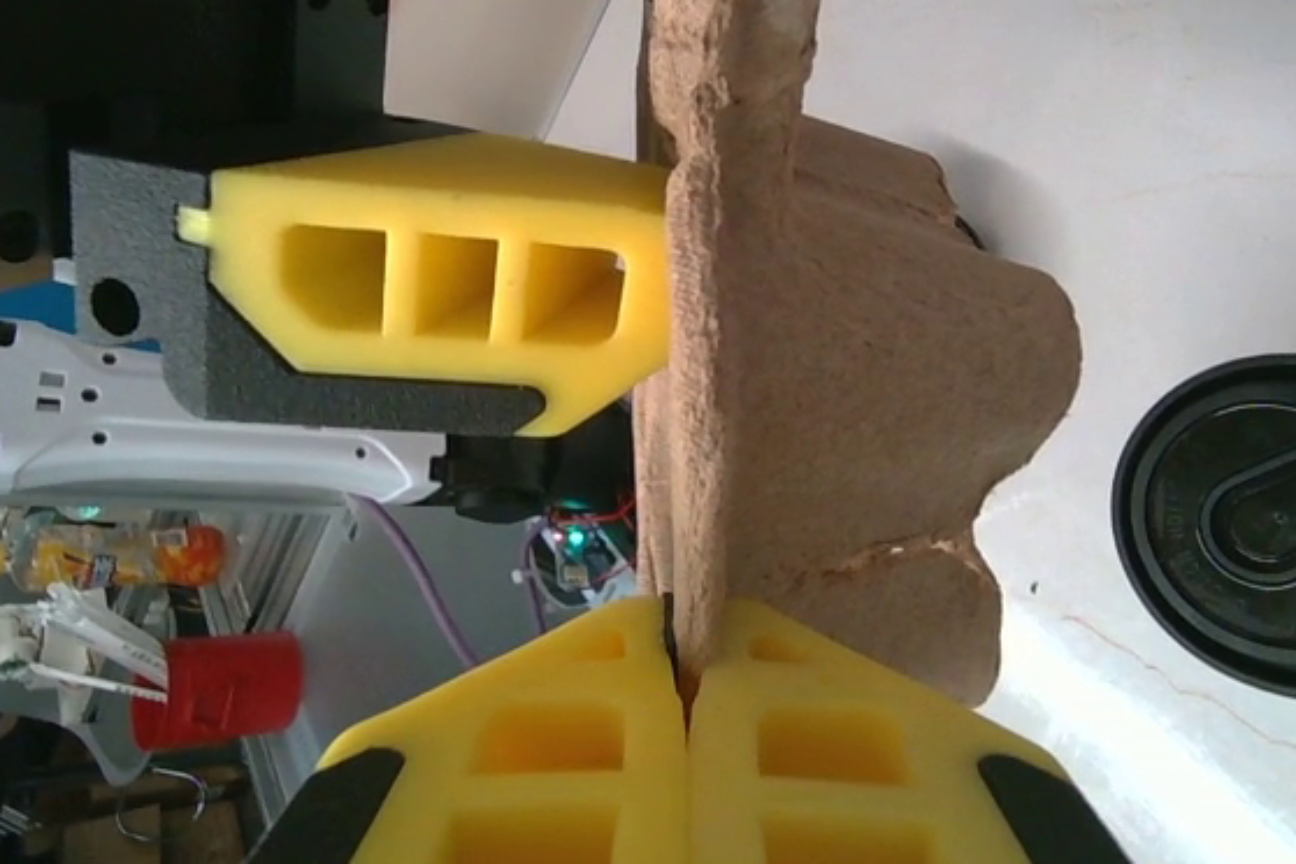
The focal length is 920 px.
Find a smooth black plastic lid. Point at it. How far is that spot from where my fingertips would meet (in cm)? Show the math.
Where the fingertips would meet: at (689, 646), depth: about 9.4 cm
Smooth black plastic lid: at (1271, 477), depth: about 23.4 cm
Forward = object depth - fingertip depth = 23.4 - 9.4 = 14.0 cm
Right of the fingertips: about 15.3 cm
Down from the fingertips: about 0.7 cm
Straight-line distance = sqrt(forward^2 + right^2 + down^2) = sqrt(14.0^2 + 15.3^2 + 0.7^2) = 20.8 cm
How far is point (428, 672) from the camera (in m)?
0.699
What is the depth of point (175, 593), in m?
1.107
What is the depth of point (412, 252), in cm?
8.9
